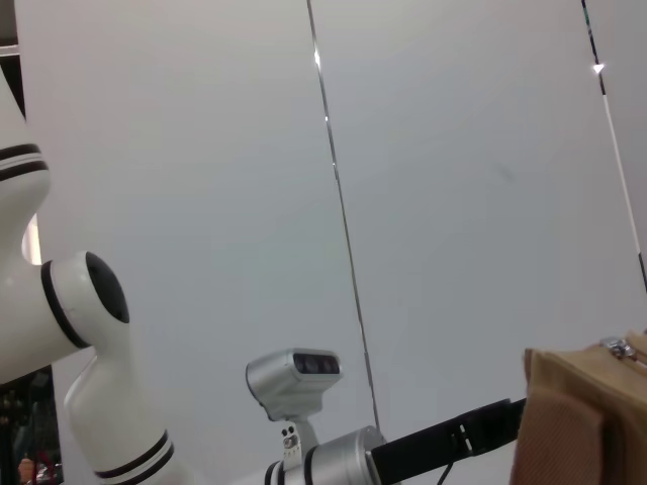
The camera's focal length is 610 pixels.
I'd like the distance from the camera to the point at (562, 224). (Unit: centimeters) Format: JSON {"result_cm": 85.1}
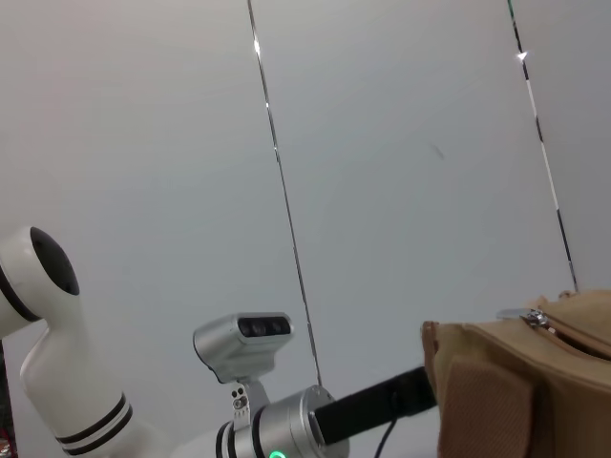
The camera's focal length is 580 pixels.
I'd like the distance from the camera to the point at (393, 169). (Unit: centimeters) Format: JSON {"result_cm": 83.9}
